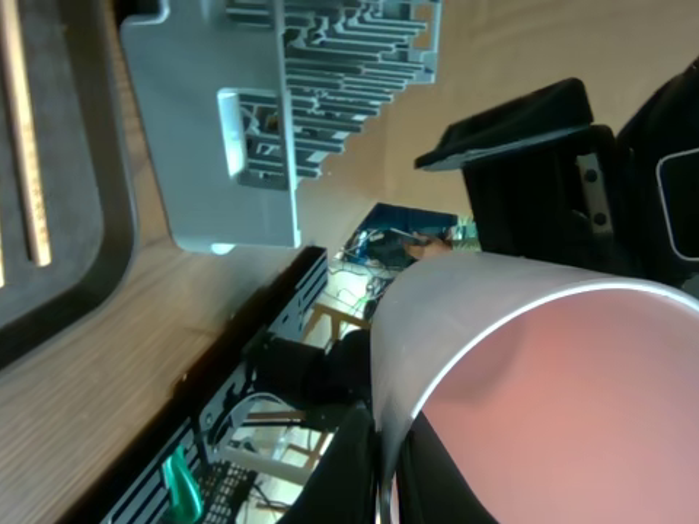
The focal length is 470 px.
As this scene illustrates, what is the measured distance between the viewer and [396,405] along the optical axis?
8.3cm

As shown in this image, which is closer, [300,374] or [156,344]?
[156,344]

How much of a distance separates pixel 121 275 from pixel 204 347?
0.151 meters

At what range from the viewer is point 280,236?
0.335 m

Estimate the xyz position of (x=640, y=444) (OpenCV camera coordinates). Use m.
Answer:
(0.067, 0.042, 0.103)

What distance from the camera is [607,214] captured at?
0.193 metres

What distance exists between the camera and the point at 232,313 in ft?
1.550

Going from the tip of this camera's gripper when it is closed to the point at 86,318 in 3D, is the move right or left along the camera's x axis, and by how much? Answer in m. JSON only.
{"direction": "left", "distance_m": 0.157}

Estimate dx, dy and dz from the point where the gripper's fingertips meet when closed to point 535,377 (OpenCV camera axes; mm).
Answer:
(47, -1, 36)

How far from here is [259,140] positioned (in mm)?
309

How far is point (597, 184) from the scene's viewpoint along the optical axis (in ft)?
0.638

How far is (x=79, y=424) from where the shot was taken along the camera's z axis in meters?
0.312

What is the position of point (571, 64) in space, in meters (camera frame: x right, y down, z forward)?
(0.359, -0.319, 0.735)

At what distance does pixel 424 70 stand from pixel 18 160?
0.596 metres

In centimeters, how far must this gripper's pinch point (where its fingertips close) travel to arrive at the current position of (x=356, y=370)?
33.4

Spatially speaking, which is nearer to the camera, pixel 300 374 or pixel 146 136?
pixel 146 136

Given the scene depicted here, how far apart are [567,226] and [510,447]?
0.115 meters

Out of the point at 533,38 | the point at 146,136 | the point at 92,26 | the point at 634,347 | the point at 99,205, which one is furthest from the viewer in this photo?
the point at 533,38

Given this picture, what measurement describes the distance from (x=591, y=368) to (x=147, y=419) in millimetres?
354

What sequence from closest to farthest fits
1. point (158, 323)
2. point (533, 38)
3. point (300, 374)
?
1. point (158, 323)
2. point (300, 374)
3. point (533, 38)

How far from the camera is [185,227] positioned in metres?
0.356

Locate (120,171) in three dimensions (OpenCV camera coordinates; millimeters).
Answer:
(-134, -53, 288)

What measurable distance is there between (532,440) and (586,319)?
0.037 metres

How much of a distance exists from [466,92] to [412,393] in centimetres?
81.6

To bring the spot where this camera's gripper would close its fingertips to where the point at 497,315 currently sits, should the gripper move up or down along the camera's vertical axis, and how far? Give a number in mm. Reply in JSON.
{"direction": "up", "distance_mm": 25}

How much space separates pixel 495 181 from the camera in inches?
8.49
